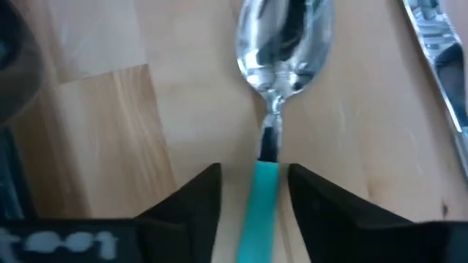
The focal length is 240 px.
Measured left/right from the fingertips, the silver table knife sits 74 millimetres right.
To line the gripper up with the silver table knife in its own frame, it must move 61 millimetres up.
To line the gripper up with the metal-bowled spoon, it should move 10 millimetres right and 62 millimetres up.
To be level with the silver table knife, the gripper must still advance 11 millimetres.
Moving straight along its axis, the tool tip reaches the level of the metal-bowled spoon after 5 millimetres.
